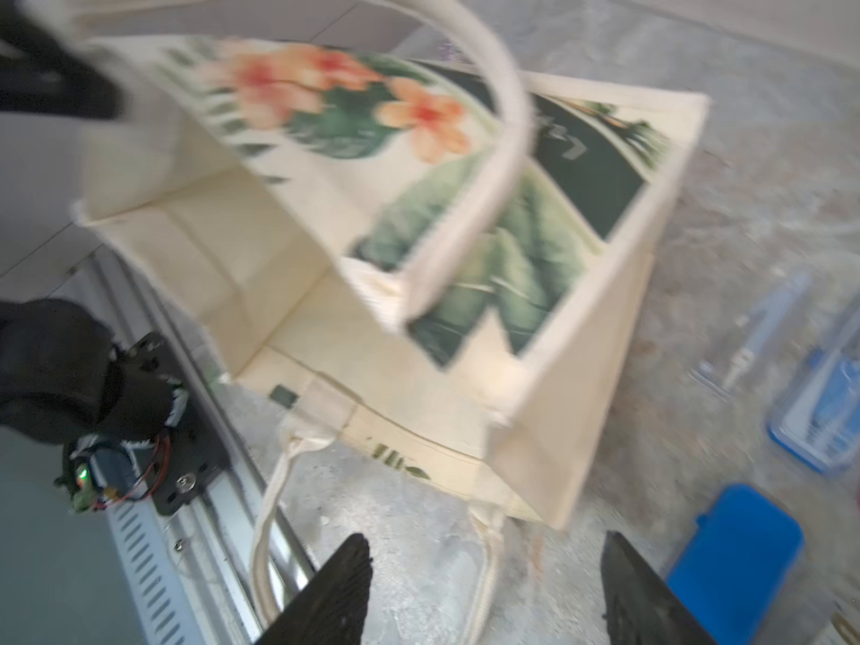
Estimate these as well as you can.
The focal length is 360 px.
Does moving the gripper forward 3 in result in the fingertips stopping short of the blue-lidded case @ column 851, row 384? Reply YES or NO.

YES.

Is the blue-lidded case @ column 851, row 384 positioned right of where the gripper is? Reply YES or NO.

YES.

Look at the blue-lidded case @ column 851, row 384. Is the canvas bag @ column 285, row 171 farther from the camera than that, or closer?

closer

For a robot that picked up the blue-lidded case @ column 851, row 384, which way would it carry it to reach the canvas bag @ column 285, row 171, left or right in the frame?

left

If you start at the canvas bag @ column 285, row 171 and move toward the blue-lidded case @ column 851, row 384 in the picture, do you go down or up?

down

